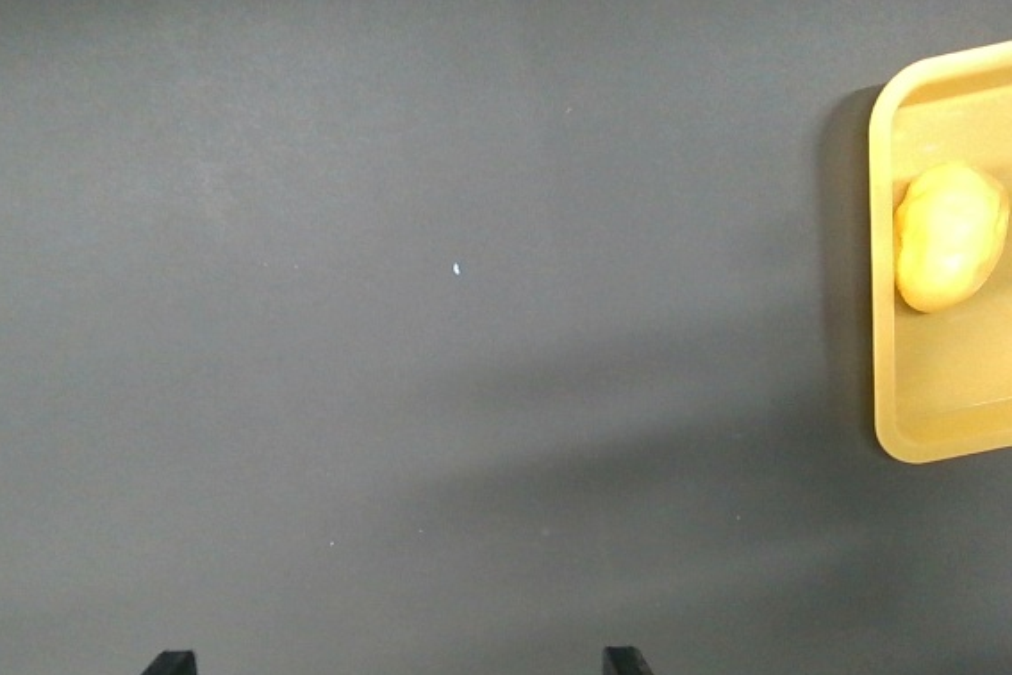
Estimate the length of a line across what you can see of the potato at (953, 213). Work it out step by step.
Physical size ≈ 8.9 cm
Edge pixels: (953, 163), (953, 306)
Apparent size = 306 - 163 = 143 px
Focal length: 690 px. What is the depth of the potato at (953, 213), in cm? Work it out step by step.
Depth = focal length × physical size / apparent size = 690 × 8.9 / 143 = 42.9 cm
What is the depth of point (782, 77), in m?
0.443
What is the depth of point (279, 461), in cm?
50.2
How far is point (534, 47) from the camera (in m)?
0.433
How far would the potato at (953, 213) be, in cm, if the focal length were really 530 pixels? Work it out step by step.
Depth = focal length × physical size / apparent size = 530 × 8.9 / 143 = 33.0 cm
